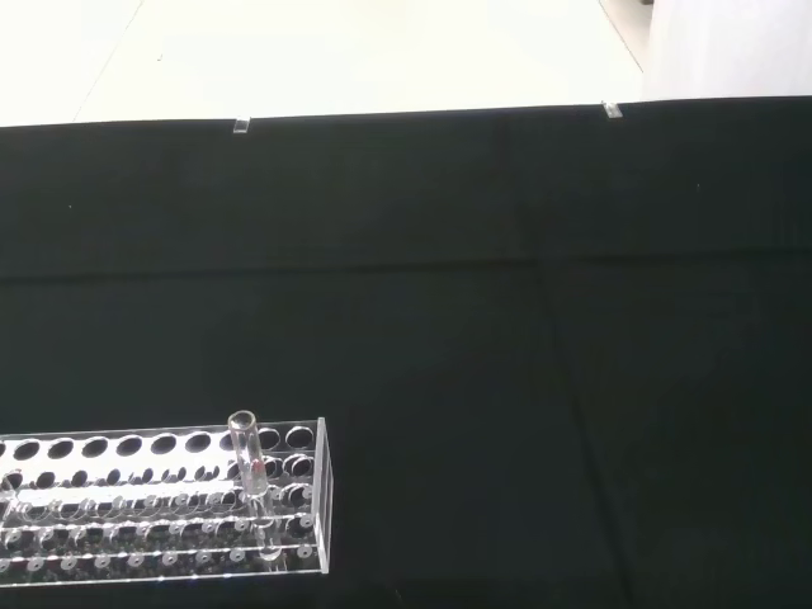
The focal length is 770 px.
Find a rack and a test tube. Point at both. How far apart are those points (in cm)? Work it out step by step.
Rack: pixel (114, 509), depth ≈ 53.5 cm
Test tube: pixel (248, 459), depth ≈ 48.7 cm
Difference in the image plane ≈ 10.9 cm
Depth difference = 53.5 − 48.7 = 4.8 cm
Distance = √(difference in the image plane² + depth difference²) = √(10.9² + 4.8²) = 11.9 cm
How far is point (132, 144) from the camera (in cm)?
99.6
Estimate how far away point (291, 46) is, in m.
2.54
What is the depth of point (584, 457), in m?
0.61
